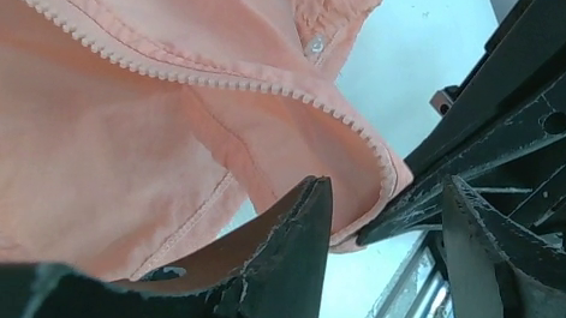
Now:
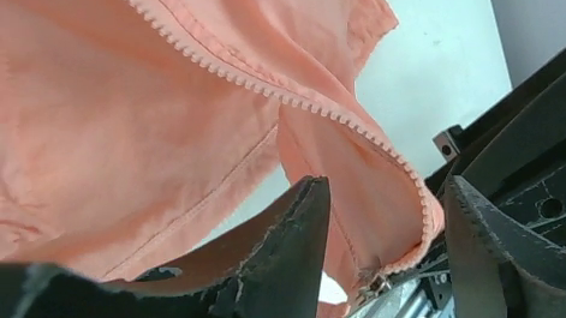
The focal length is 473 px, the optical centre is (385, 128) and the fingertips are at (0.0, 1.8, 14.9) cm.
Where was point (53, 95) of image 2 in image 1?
[16, 122]
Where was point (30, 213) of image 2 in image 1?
[3, 255]
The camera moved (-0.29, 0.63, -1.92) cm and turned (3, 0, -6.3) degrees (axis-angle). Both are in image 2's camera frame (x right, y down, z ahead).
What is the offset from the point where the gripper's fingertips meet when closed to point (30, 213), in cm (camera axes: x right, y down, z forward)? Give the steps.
Same point in image 1: (3, 255)
Lens distortion: small
Without the rotation = (3, 255) rotated by (-3, 0, 6.3) degrees = (-15, 238)
Shift in x = -15 - 30 = -45 px
Pixels from centre = -15 - 385 = -400 px
Depth = (focal length * move right - pixels from centre * move ahead) / shift = (473 * (-0.29) - (-400) * (-1.92)) / (-45) = (-137.17 - 768) / (-45) = -905.17 / (-45) = 20.1 cm
Right of the camera ≈ -15.3 cm
Down from the camera ≈ 3.7 cm
Offset = (right, down, depth) - fingertips = (-15.3, 3.7, 20.1) - (0.0, 1.8, 14.9) = (-15.3, 1.9, 5.2) cm
Would closing now pinch that exact spot? no
